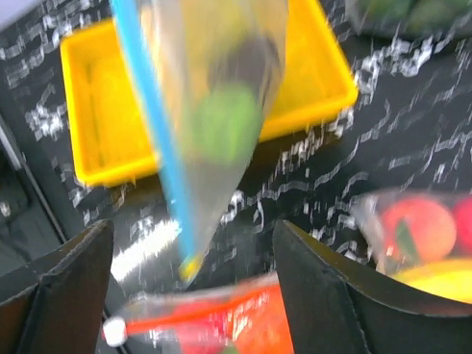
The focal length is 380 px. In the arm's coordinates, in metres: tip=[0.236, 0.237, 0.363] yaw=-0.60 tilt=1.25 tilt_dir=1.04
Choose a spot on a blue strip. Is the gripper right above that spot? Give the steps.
Blue strip: at (126, 13)
Spot straight below the gripper: (247, 295)
Gap right in the image ≈ -0.031 m
Gap up in the image ≈ 0.105 m
Image right, in the arm's axes = (cos(yaw), sin(yaw)) = (cos(-0.60), sin(-0.60)) = (0.825, -0.565)
Image up, in the arm's axes = (-sin(yaw), cos(yaw)) = (0.565, 0.825)
Move = gap right · image right + gap up · image up = -0.031 · (0.825, -0.565) + 0.105 · (0.565, 0.825) = (0.034, 0.104) m
New position = tip + move = (0.236, 0.237) + (0.034, 0.104) = (0.270, 0.341) m
Length of the move = √(0.034² + 0.104²) = 0.109 m
Lined up (within 0.02 m)? 0.109 ≥ 0.02, so no
